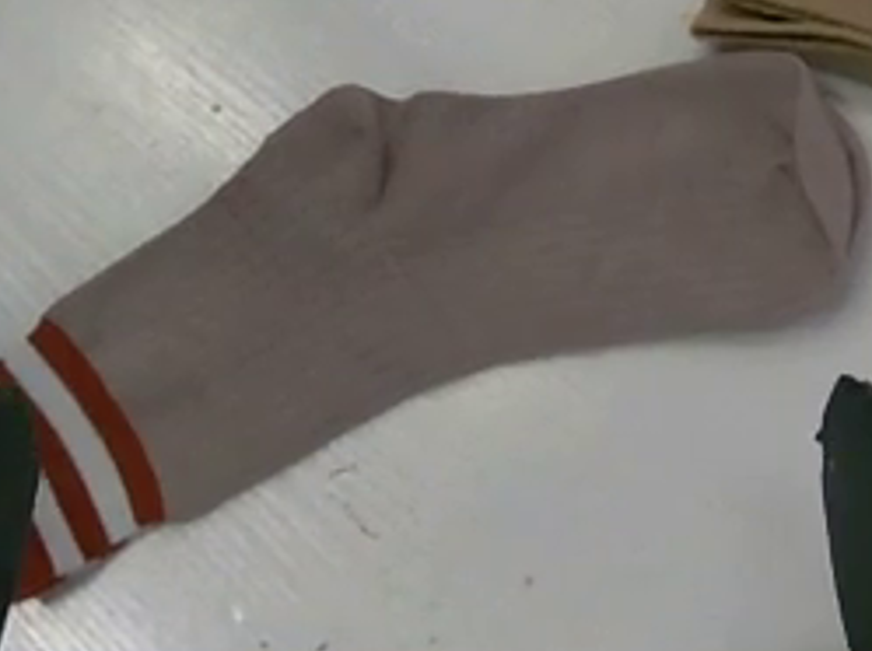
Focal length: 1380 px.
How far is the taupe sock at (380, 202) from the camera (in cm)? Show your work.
Real size ≈ 9.5 cm
Endpoints: (339, 88), (444, 381)
Size in pixels = sqrt((444 - 339)^2 + (381 - 88)^2) = 311 px
Distance = focal length * real size / size in pixels = 1380 * 9.5 / 311 = 42.2 cm
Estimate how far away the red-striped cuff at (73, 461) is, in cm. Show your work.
Real size ≈ 7.5 cm
Endpoints: (48, 319), (91, 560)
Size in pixels = sqrt((91 - 48)^2 + (560 - 319)^2) = 245 px
Distance = focal length * real size / size in pixels = 1380 * 7.5 / 245 = 42.2 cm
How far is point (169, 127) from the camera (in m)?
0.441
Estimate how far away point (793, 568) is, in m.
0.389
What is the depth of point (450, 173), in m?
0.414
